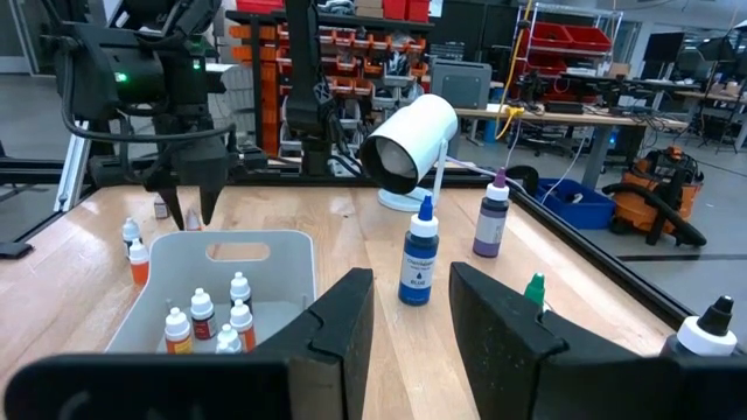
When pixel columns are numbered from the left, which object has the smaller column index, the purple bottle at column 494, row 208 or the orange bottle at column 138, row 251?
the orange bottle
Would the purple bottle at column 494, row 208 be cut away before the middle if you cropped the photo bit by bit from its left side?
no
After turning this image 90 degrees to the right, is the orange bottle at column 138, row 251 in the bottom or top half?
top
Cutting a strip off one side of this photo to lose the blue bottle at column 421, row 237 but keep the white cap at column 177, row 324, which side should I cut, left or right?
right
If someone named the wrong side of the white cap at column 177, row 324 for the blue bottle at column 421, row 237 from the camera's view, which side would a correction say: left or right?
right
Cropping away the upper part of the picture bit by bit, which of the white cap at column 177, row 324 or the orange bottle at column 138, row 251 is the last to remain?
the white cap
